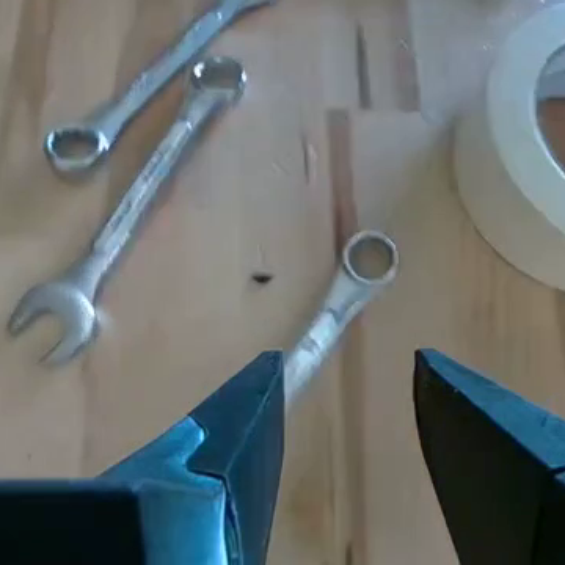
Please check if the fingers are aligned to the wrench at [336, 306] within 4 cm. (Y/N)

Y.

